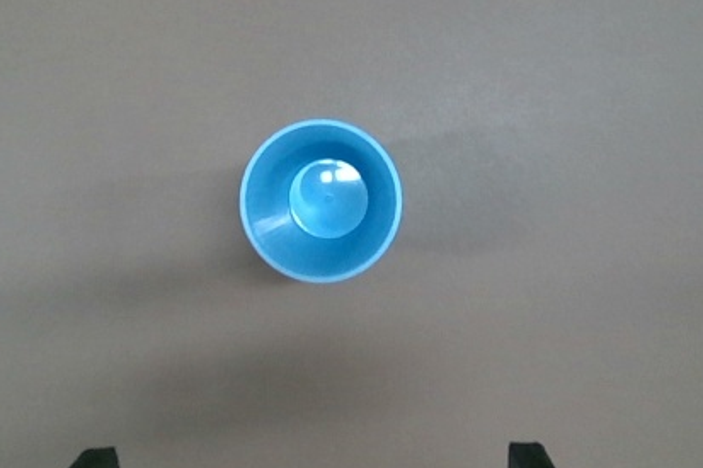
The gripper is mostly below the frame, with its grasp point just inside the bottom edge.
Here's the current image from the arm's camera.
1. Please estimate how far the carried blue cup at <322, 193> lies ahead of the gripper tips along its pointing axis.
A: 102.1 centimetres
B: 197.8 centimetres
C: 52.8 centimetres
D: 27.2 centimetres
D
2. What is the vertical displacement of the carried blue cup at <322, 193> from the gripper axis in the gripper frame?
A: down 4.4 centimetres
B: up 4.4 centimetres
B
